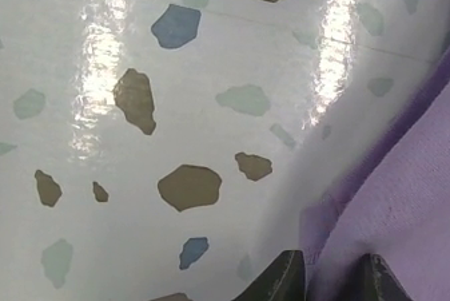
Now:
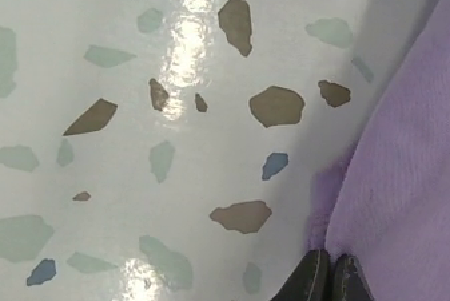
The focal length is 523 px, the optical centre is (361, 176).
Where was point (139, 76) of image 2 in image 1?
[21, 169]
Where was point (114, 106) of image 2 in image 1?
out of view
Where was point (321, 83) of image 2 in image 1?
[238, 156]
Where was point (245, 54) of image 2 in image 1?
[148, 132]
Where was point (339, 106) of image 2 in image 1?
[261, 179]
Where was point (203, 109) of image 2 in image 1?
[103, 198]
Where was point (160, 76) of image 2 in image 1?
[48, 167]
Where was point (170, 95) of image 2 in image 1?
[61, 187]
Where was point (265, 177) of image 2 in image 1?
[183, 266]
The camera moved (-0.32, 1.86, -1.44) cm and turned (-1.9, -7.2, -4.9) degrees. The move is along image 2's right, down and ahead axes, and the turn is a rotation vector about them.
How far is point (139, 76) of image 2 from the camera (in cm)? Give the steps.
In image 1: (21, 169)
Lens distortion: too large to triangulate
Estimated depth ≈ 17.1 cm
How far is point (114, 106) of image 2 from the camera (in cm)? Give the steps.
In image 1: out of view, so can't triangulate
Estimated depth ≈ 17.1 cm
